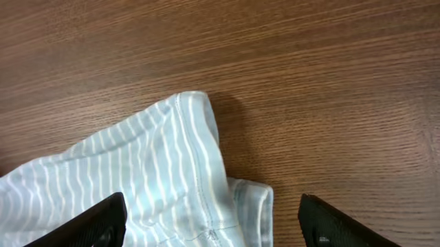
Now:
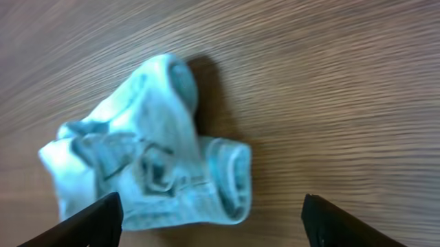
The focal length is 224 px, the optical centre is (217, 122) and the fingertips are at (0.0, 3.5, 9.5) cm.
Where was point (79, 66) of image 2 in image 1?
[30, 111]
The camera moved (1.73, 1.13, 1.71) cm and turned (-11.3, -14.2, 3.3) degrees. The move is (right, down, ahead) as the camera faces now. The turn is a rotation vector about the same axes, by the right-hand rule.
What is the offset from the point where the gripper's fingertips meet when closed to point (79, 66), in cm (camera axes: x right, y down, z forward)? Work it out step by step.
Same point in image 1: (30, 111)
Lens distortion: small
With the camera's turn undone = (30, 111) rotated by (11.3, 14.2, -3.3) degrees = (105, 79)
Disparity in x = 105 - 79 = 26 px
Pixels from centre = 105 - 217 = -112 px
Depth = (focal length * move right - pixels from centre * move ahead) / disparity = (224 * 1.73 - (-112) * 1.71) / 26 = (387.52 - (-191.52)) / 26 = 579.04 / 26 = 22.3 cm
Right of the camera: about -14.0 cm
Down from the camera: about -5.7 cm
Offset = (right, down, depth) - fingertips = (-14.0, -5.7, 22.3) - (0.0, 3.5, 9.5) = (-14.0, -9.2, 12.8) cm
Would closing now pinch that exact spot? no
